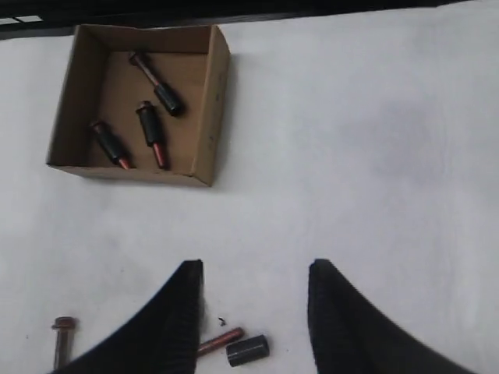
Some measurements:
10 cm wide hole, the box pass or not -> no
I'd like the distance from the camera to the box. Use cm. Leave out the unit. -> 35.4
